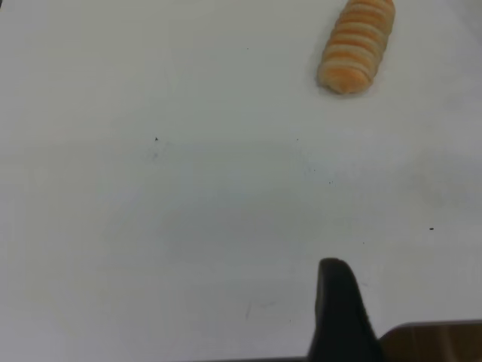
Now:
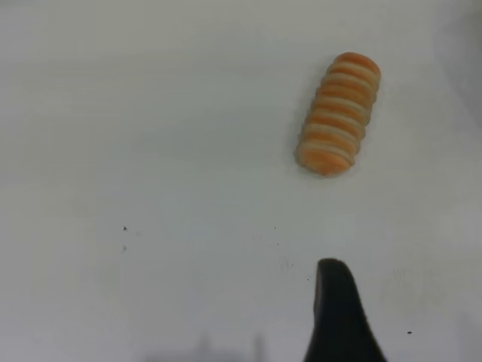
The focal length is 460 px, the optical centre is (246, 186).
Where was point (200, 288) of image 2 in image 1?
[227, 190]
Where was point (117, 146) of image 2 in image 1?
[151, 72]
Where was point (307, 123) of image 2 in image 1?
[328, 46]
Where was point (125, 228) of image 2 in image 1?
[157, 139]
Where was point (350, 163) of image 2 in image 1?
[369, 79]
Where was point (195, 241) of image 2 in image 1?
[222, 151]
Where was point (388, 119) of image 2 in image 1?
[404, 49]
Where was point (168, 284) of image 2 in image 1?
[196, 186]
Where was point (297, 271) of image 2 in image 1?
[319, 176]
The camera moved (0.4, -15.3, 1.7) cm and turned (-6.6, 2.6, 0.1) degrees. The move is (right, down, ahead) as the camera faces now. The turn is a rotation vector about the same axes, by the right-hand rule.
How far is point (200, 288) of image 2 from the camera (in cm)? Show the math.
Same point in image 1: (227, 190)
Lens distortion: small
With the camera's turn undone = (227, 190) rotated by (6.6, -2.6, -0.1) degrees = (206, 137)
Disparity in y = 137 - 288 = -151 px
Pixels from centre = 137 - 186 = -49 px
Depth = (focal length * move down - pixels from centre * move ahead) / disparity = (460 * (-15.3) - (-49) * 1.7) / (-151) = (-7038 - (-83.3)) / (-151) = -6954.7 / (-151) = 46.1 cm
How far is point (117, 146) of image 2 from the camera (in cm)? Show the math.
Same point in image 1: (151, 72)
Lens distortion: small
With the camera's turn undone = (151, 72) rotated by (6.6, -2.6, -0.1) degrees = (125, 12)
Disparity in y = 12 - 146 = -134 px
Pixels from centre = 12 - 186 = -174 px
Depth = (focal length * move down - pixels from centre * move ahead) / disparity = (460 * (-15.3) - (-174) * 1.7) / (-134) = (-7038 - (-295.8)) / (-134) = -6742.2 / (-134) = 50.3 cm
